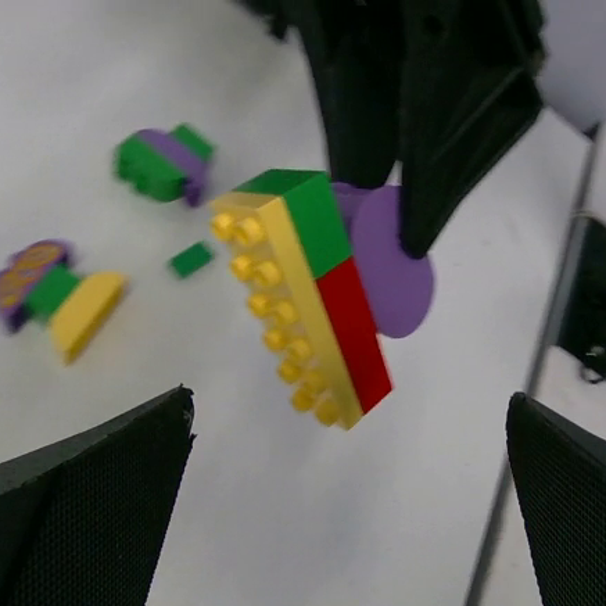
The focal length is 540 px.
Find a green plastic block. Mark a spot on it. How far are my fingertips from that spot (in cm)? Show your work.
Where the fingertips would meet: pixel (346, 400), depth ~ 14.9 cm
Green plastic block: pixel (307, 190), depth ~ 15.8 cm
Forward = object depth - fingertip depth = 15.8 - 14.9 = 0.9 cm
Right of the fingertips ~ -1.2 cm
Down from the fingertips ~ -6.0 cm
Total distance = sqrt(forward**2 + right**2 + down**2) = sqrt(0.9**2 + (-1.2)**2 + (-6.0)**2) = 6.2 cm
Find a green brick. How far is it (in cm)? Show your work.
Pixel: (196, 257)
Edge pixels: (174, 271), (209, 248)
Apparent size = sqrt((209 - 174)**2 + (271 - 248)**2) = 42 px
Physical size ~ 3.2 cm
Depth = focal length * physical size / apparent size = 540 * 3.2 / 42 = 41.1 cm
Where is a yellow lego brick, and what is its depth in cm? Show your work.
Pixel: (85, 311)
Edge pixels: (55, 349), (113, 272)
Apparent size = sqrt((113 - 55)**2 + (349 - 272)**2) = 96 px
Physical size ~ 6.1 cm
Depth = focal length * physical size / apparent size = 540 * 6.1 / 96 = 34.3 cm
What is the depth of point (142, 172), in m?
0.397
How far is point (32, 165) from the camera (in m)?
0.390
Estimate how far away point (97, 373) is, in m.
0.362
